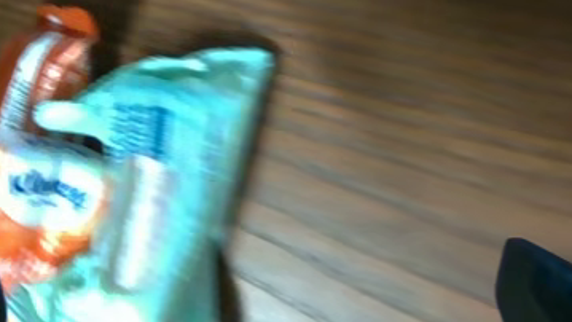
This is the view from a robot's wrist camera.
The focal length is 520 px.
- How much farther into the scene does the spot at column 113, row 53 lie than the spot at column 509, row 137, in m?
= 0.034
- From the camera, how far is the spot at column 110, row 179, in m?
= 0.161
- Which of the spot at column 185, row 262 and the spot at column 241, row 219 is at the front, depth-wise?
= spot at column 185, row 262
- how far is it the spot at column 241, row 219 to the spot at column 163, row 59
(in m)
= 0.067
